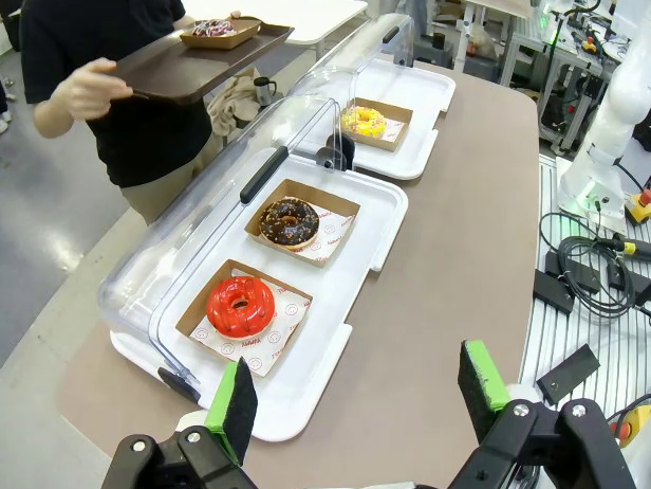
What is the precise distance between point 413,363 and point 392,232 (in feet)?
0.67

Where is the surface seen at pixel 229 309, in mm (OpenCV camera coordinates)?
(-125, 85, 486)

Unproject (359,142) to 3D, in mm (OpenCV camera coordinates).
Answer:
(69, -203, 743)

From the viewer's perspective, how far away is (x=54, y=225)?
1.76 metres

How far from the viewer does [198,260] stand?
357mm

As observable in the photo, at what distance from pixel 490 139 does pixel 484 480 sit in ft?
2.79

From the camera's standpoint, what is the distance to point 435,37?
2504 mm

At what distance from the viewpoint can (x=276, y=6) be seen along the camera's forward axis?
141.2 centimetres

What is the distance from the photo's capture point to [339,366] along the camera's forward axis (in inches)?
18.83

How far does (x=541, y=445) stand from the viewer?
0.09 meters

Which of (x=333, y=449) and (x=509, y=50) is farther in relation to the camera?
(x=509, y=50)

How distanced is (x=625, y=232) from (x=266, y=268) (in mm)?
932

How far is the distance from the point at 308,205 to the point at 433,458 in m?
0.41

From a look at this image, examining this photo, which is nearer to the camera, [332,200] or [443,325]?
[443,325]

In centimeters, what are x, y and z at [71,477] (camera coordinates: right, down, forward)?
(-94.7, 87.2, 100.7)

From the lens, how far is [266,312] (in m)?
0.49

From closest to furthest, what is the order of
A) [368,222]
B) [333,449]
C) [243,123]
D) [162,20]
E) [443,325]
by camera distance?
[333,449]
[443,325]
[368,222]
[162,20]
[243,123]

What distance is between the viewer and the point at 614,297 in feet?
2.30

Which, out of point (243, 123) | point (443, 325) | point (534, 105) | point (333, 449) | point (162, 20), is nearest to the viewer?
point (333, 449)

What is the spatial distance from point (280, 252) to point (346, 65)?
33.5 centimetres

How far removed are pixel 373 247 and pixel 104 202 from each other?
72.68 inches

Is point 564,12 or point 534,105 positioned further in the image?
point 564,12

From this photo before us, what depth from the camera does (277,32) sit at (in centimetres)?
75.4
